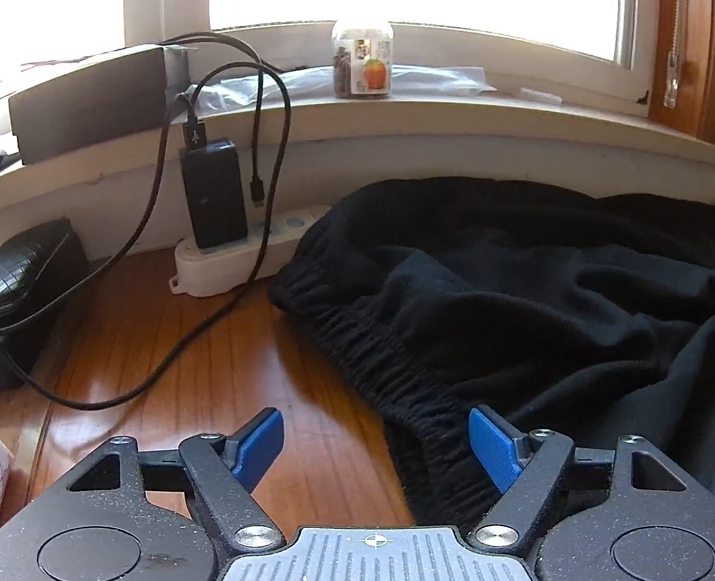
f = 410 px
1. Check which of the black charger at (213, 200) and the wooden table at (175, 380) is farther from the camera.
black charger
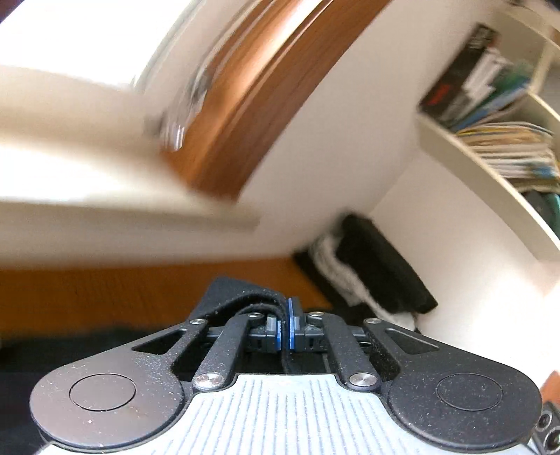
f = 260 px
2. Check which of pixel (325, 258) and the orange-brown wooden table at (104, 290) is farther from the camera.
pixel (325, 258)
